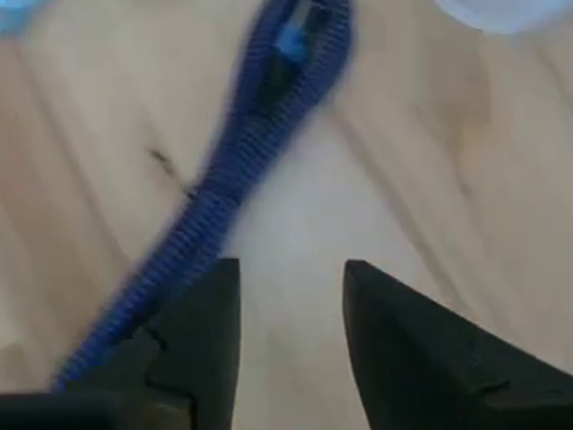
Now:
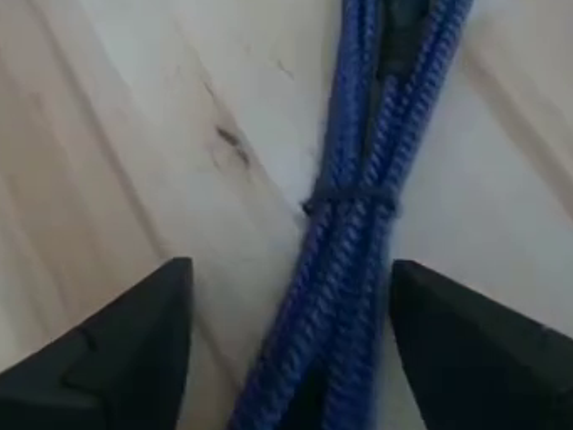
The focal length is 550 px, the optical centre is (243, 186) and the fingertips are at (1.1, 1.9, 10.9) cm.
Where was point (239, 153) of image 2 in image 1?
[165, 168]
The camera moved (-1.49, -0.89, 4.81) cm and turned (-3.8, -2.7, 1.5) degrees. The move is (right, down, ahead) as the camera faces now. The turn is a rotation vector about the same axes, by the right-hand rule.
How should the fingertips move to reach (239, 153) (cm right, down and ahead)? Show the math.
Match in image 1: (165, 168)
Lens distortion: small
Without the rotation = (165, 168) rotated by (3.8, 2.7, -1.5) degrees = (190, 133)
Shift in x = 190 − 239 = -49 px
Pixels from centre = 190 − 243 = -53 px
Depth = (focal length × move right − pixels from centre × move ahead) / shift = (550 × (-1.49) − (-53) × 4.81) / (-49) = (-819.5 − (-254.93)) / (-49) = -564.57 / (-49) = 11.5 cm
Right of the camera = (x − centre x) × depth / focal length = (239 − 243) × 11.5 / 550 = -0.1 cm
Down from the camera = (y − centre y) × depth / focal length = (153 − 186) × 11.5 / 550 = -0.7 cm
Offset = (right, down, depth) − fingertips = (-0.1, -0.7, 11.5) − (1.1, 1.9, 10.9) = (-1.2, -2.6, 0.6) cm
Would the fingertips close on that exact spot? no
